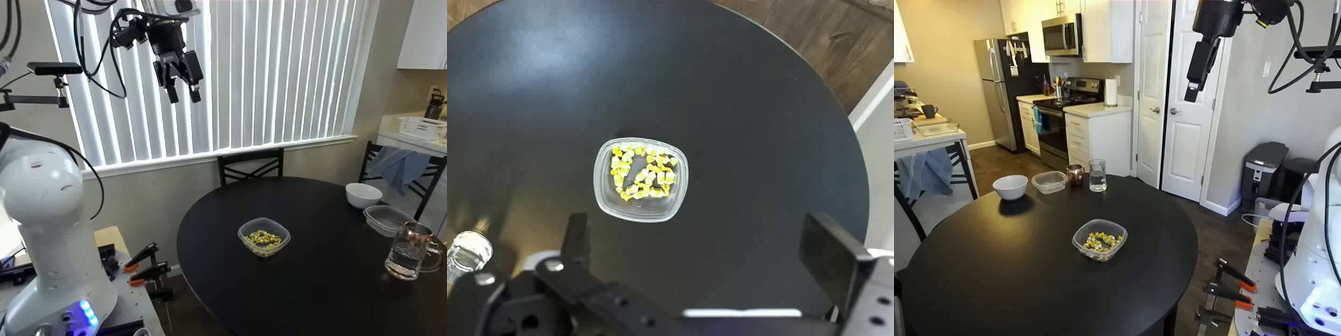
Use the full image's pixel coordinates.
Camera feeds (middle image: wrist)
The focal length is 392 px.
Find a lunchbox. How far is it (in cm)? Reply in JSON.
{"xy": [640, 207], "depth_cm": 80.4}
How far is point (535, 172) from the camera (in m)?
0.804
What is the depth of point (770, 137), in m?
0.707
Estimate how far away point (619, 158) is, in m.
0.751
